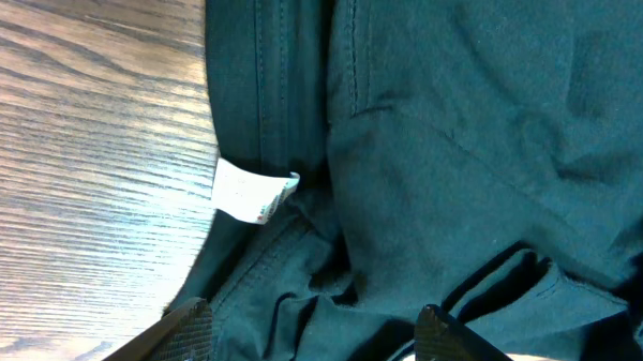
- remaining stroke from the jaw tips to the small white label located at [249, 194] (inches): 2.4
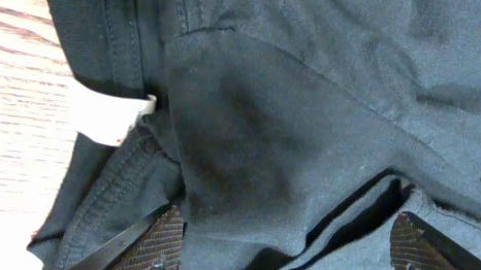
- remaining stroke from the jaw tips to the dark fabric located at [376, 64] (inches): 2.9
